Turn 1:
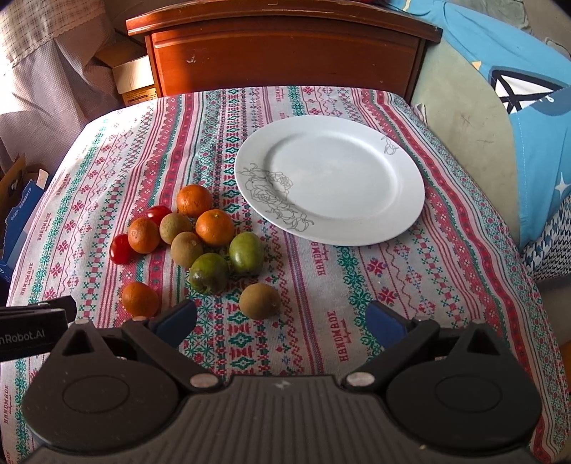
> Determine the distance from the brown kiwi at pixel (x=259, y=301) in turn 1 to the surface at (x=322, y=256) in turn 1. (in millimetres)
69
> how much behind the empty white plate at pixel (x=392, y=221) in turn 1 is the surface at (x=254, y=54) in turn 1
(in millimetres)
102
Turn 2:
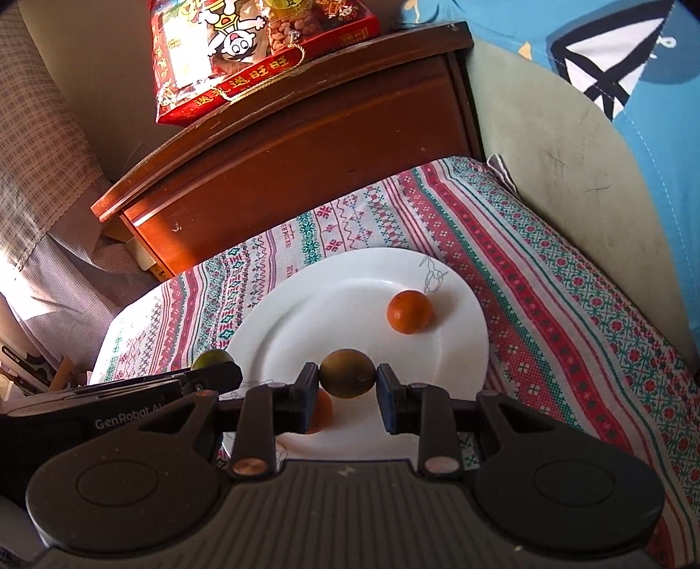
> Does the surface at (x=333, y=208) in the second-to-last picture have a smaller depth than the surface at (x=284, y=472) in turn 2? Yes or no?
no
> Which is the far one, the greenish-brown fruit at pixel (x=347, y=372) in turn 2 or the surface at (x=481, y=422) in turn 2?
greenish-brown fruit at pixel (x=347, y=372) in turn 2
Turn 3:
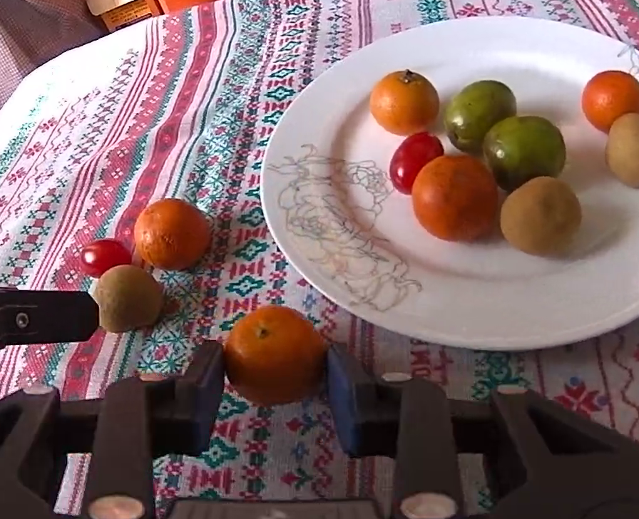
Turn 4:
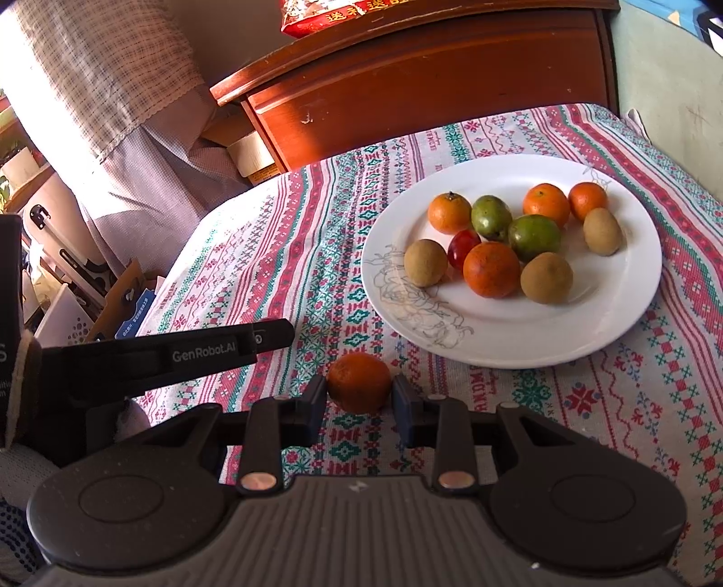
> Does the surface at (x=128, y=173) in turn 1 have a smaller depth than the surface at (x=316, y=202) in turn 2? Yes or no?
yes
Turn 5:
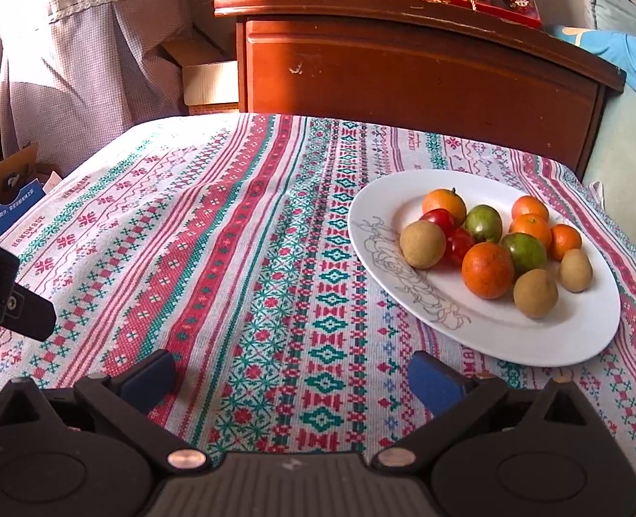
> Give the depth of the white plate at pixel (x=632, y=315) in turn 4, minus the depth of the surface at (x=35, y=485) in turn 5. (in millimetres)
86
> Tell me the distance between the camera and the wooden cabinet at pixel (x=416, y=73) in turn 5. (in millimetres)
339
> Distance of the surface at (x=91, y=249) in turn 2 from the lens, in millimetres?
456
